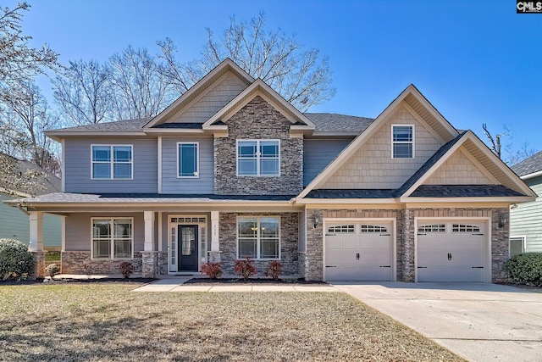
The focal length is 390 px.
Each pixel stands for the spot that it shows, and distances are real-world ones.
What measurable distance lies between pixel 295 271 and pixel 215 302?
240 inches

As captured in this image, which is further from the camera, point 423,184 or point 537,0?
point 423,184

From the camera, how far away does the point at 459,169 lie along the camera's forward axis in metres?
13.4

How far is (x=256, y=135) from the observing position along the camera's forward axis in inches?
600

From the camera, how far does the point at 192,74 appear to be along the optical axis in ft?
94.0

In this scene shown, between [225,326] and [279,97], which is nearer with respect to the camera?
[225,326]

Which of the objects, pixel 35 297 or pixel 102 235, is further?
pixel 102 235

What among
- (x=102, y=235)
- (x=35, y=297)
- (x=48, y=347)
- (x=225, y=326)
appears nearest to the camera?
(x=48, y=347)

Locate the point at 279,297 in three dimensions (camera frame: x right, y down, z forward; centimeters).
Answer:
(23, 303, 1002)

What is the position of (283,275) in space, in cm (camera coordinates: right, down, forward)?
(47, 360, 1465)

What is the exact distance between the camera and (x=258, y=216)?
15.3m

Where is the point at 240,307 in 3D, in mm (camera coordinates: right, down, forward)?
(-685, 2875, 8797)

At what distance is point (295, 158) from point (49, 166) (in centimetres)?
2518

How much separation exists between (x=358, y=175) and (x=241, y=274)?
5445mm

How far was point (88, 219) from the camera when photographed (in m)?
15.9

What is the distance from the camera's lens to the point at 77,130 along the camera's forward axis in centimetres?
1561

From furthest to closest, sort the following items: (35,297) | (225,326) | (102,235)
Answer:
(102,235) → (35,297) → (225,326)

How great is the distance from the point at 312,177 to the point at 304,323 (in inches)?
353

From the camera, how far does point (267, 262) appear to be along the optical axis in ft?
49.5

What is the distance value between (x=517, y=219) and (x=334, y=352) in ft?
53.5

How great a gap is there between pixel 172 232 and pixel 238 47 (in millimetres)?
17853

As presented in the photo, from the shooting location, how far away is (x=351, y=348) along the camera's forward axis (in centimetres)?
587

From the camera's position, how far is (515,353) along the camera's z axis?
583 cm
